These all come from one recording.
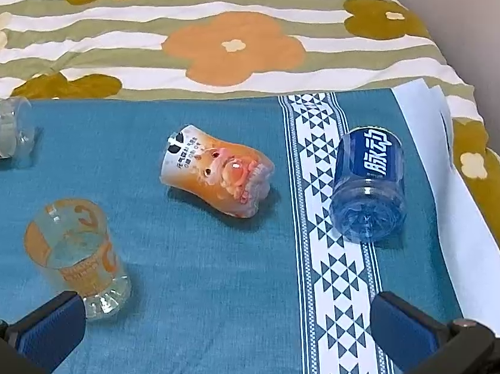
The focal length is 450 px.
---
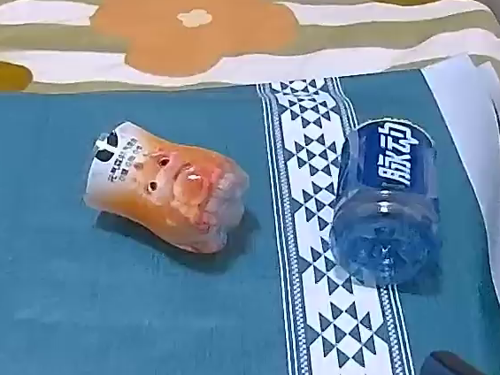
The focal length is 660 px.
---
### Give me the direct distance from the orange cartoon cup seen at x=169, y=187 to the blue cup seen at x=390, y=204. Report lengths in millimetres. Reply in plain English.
Straight-line distance, the orange cartoon cup seen at x=169, y=187 to the blue cup seen at x=390, y=204: 123 millimetres.

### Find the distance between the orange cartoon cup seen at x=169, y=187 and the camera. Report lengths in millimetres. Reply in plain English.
From where the picture was taken, the orange cartoon cup seen at x=169, y=187 is about 370 millimetres away.

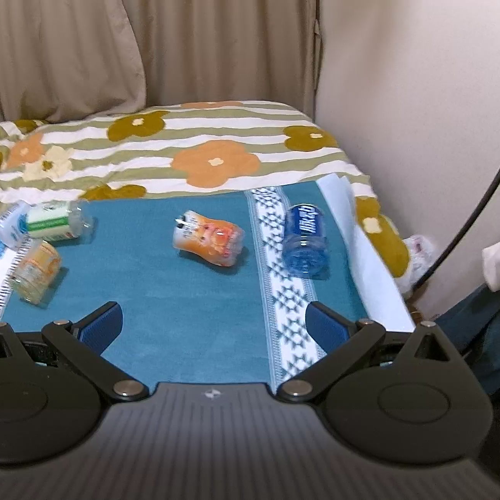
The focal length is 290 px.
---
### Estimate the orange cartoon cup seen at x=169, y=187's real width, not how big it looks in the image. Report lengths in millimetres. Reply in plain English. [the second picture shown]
The orange cartoon cup seen at x=169, y=187 is approximately 54 millimetres in width.

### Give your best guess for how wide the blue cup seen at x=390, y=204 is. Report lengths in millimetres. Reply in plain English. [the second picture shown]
The real width of the blue cup seen at x=390, y=204 is roughly 58 millimetres.

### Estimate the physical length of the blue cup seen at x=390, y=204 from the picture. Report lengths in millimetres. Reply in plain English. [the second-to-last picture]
At its longest, the blue cup seen at x=390, y=204 measures roughly 105 millimetres.

